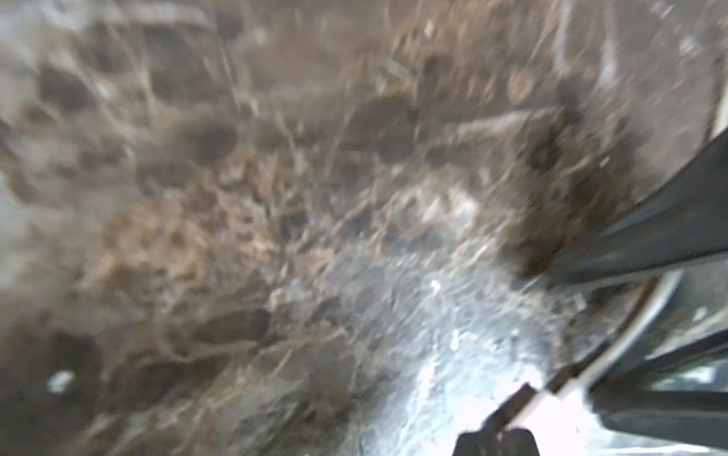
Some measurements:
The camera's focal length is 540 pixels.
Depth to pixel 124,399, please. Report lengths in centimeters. roughly 11.5 centimeters
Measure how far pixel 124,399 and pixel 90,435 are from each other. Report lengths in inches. roughly 0.3 inches
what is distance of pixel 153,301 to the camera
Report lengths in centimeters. roughly 11.6 centimeters
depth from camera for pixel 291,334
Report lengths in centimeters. roughly 12.2 centimeters
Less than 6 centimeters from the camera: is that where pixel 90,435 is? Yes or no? no
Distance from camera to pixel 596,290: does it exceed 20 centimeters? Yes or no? no
